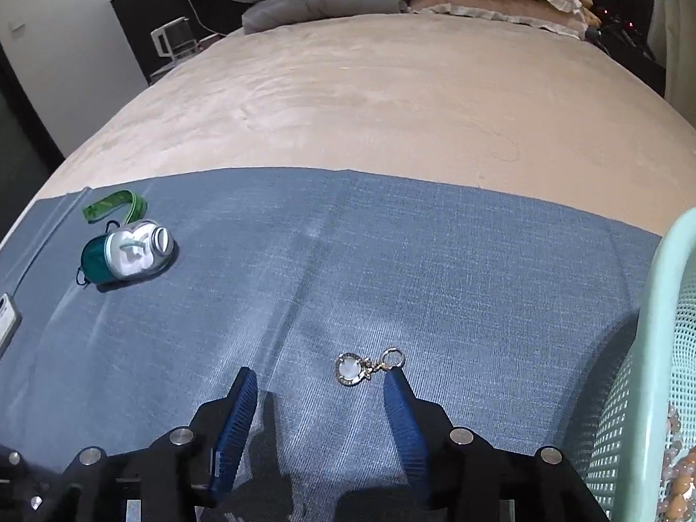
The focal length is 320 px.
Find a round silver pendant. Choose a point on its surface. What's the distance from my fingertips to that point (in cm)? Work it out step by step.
Where the fingertips would meet: at (318, 382), depth ≈ 12.9 cm
Round silver pendant: at (351, 368), depth ≈ 13.5 cm
Ahead = object depth - fingertip depth = 13.5 - 12.9 = 0.6 cm
Right of the fingertips ≈ 1.4 cm
Down from the fingertips ≈ -0.4 cm
Straight-line distance = √(ahead² + right² + down²) = √(0.6² + 1.4² + (-0.4)²) = 1.6 cm
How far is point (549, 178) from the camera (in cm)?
17.4
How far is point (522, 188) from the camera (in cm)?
17.3
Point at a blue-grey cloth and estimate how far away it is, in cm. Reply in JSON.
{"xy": [502, 298], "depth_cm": 13.7}
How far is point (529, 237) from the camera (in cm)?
15.2
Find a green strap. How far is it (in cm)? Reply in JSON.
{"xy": [94, 213], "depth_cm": 26.6}
